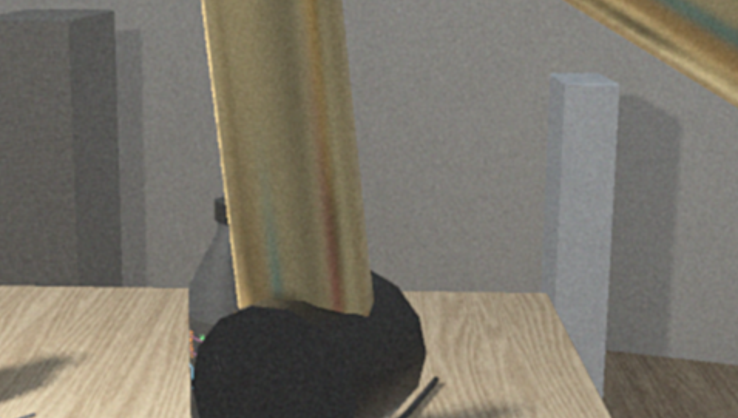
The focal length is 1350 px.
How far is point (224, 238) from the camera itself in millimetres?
887

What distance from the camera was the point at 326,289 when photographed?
1.808 ft

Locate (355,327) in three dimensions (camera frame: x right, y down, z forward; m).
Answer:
(-0.005, 0.049, 0.553)

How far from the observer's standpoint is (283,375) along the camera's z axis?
21.34 inches

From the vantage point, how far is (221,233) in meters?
0.889

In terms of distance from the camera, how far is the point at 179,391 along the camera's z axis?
1.106 metres

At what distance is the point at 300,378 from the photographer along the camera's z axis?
539mm

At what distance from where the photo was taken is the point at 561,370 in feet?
3.856

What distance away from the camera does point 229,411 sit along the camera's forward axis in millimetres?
555

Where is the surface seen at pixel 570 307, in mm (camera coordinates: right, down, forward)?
(430, 211, 2892)

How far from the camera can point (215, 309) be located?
2.878 ft

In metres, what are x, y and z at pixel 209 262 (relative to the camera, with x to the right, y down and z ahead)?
(-0.105, 0.036, 0.887)
